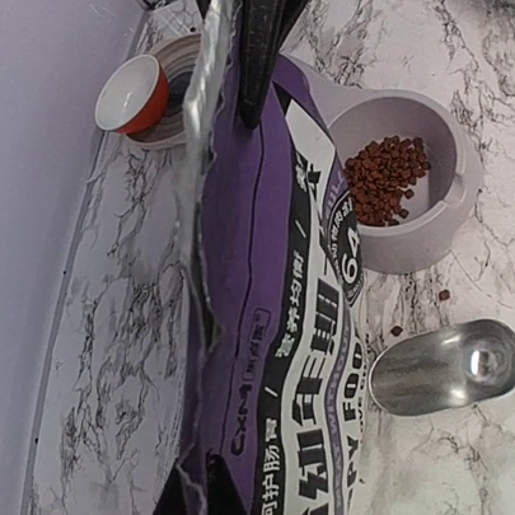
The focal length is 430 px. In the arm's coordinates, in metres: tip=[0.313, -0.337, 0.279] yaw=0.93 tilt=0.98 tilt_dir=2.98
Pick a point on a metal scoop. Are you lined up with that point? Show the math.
Metal scoop: pixel (460, 365)
Going straight down, the gripper lands at: (263, 460)
Error right in the picture ≈ 0.059 m
Error up in the picture ≈ 0.036 m
Picture right, in the arm's axes = (cos(yaw), sin(yaw)) = (cos(0.93), sin(0.93)) = (0.598, 0.802)
Picture up, in the arm's axes = (-sin(yaw), cos(yaw)) = (-0.802, 0.598)
Move = error right × picture right + error up × picture up = 0.059 × (0.598, 0.802) + 0.036 × (-0.802, 0.598) = (0.006, 0.069) m
Target = tip + move = (0.313, -0.337) + (0.006, 0.069) = (0.319, -0.268) m
Distance to move = √(0.006² + 0.069²) = 0.069 m
Lined up (within 0.02 m)? 0.069 ≥ 0.02, so no
